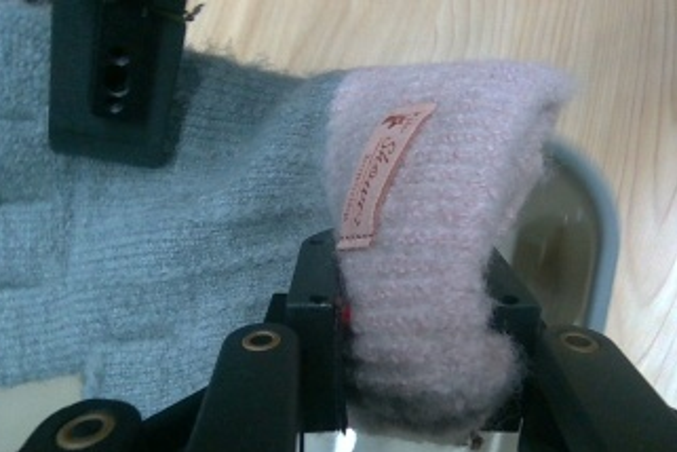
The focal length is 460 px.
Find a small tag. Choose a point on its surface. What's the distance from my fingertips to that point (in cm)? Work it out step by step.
Where the fingertips would meet: at (389, 284), depth ≈ 11.4 cm
Small tag: at (382, 174), depth ≈ 8.4 cm
Ahead = object depth - fingertip depth = 8.4 - 11.4 = -3.0 cm
Right of the fingertips ≈ -0.4 cm
Down from the fingertips ≈ -2.2 cm
Total distance = √(ahead² + right² + down²) = √((-3.0)² + (-0.4)² + (-2.2)²) = 3.7 cm
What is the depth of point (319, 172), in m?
0.12
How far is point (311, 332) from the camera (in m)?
0.07
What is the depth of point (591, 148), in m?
0.22
